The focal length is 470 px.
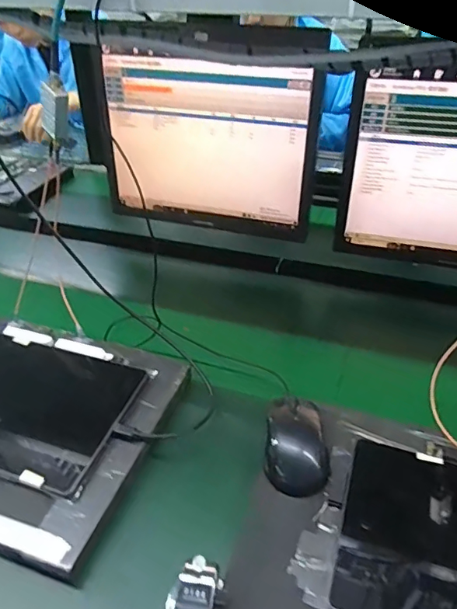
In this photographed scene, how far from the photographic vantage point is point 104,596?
0.416 metres

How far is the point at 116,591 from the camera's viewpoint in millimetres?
419

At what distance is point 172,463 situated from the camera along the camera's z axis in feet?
1.690

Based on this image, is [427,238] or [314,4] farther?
[427,238]

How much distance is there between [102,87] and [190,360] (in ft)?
1.542

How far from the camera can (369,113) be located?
0.643 m

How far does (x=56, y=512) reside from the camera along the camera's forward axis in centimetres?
44.0

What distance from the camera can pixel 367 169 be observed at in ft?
2.249

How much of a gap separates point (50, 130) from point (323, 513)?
0.437 metres

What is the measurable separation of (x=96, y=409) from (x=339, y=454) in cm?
33.2

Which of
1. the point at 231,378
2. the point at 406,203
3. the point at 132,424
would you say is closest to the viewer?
the point at 132,424

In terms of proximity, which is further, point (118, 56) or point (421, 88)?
point (118, 56)

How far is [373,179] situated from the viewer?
2.259ft

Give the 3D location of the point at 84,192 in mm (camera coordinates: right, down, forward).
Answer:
(-350, -273, 1153)

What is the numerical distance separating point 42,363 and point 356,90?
1.769ft

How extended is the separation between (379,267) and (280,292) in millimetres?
206

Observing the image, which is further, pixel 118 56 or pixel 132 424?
pixel 118 56

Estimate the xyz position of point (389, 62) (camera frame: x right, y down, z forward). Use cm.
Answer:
(12.7, -19.0, 37.3)

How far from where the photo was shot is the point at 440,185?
676 millimetres

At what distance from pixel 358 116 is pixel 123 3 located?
372 mm

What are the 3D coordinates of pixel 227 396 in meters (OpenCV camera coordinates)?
(-0.001, 0.112, 0.575)

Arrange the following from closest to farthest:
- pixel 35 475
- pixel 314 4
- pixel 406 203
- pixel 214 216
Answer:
pixel 314 4 → pixel 35 475 → pixel 406 203 → pixel 214 216

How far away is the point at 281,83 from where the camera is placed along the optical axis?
682 mm
